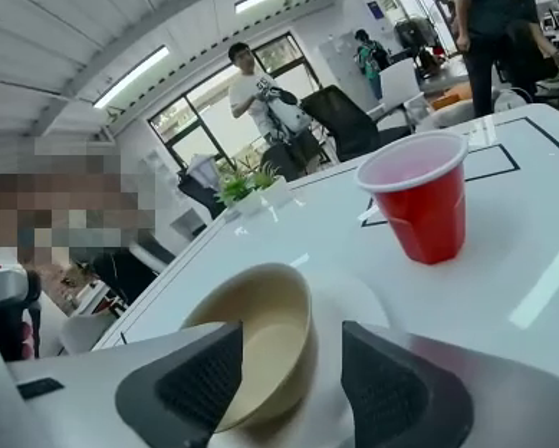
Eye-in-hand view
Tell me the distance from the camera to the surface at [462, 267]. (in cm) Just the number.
12.0
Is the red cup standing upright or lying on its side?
Standing upright.
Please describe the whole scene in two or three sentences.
The photo is a tilted view of a bright indoor workspace, with two dark gripper fingers in the foreground. On a white table are a tan bowl, a white plate, a red cup and, farther back, some green plants. Several people, chairs and windows are visible in the background, and part of the left side is pixelated.
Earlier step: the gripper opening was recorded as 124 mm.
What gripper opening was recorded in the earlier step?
The recorded gripper opening was 124 mm.
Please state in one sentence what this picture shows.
A gripper is positioned over a white table holding a tan bowl on a white plate and a red cup, with people standing in the room behind.
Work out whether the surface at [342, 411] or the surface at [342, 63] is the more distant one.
surface at [342, 63]
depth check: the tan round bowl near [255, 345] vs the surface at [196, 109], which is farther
surface at [196, 109]
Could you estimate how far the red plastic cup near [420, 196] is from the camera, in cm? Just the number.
10.5
